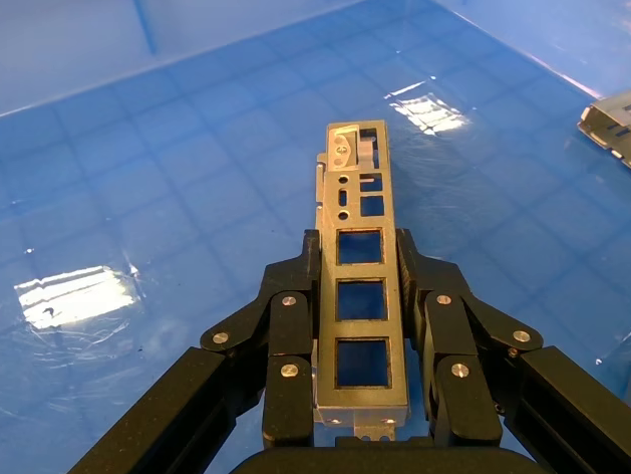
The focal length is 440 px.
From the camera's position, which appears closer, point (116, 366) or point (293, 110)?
point (116, 366)

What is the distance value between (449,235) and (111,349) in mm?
166

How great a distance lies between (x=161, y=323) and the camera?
0.660 ft

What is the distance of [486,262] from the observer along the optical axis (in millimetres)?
206

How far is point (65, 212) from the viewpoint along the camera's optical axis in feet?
0.783

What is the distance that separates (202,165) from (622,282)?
0.226 metres

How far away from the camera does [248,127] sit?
27.1 centimetres

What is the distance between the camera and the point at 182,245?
0.738 feet

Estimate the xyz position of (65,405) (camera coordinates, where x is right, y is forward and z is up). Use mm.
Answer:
(-103, 182, -70)

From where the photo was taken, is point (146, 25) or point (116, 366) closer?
point (116, 366)

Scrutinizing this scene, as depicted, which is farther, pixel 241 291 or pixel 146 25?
pixel 146 25

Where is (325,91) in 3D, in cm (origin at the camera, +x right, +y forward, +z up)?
(0.7, 28.6, 9.5)

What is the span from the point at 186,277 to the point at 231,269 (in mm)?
22

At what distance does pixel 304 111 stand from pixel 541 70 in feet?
0.540

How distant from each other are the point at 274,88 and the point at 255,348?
0.221 meters

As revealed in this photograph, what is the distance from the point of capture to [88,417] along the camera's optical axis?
0.588 ft

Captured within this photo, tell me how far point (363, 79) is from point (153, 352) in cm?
21.1

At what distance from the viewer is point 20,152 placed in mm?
270

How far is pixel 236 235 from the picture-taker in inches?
8.92

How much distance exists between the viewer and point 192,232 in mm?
229

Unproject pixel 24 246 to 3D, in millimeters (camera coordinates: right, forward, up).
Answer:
(-149, 229, -5)
